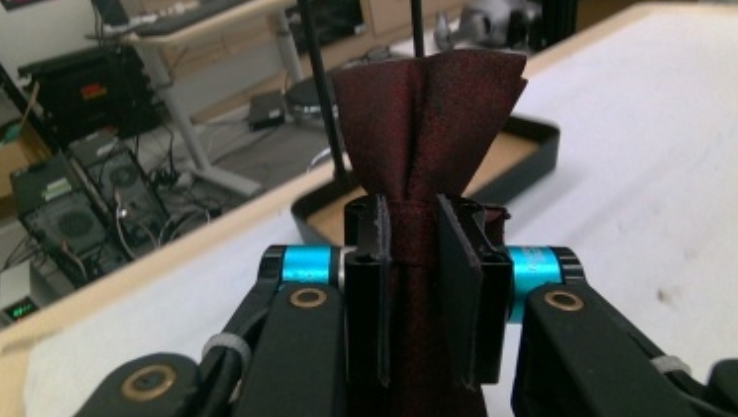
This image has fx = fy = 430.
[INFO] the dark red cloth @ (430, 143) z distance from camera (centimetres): 11.6
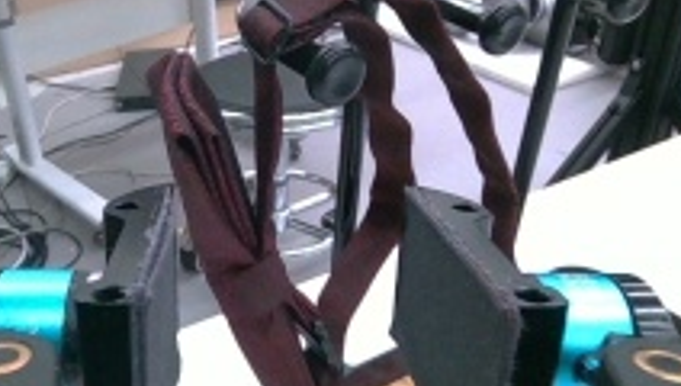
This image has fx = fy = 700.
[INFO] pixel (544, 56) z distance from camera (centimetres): 27.3
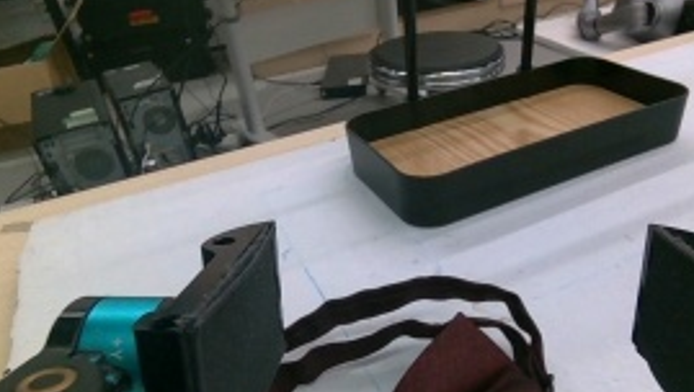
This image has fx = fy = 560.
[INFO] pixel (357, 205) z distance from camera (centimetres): 32.0
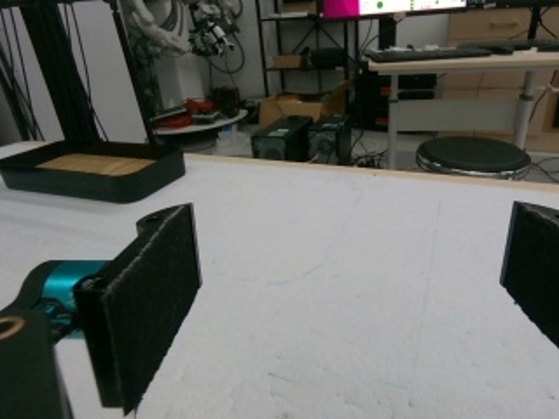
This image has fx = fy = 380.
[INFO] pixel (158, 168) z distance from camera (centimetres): 40.5
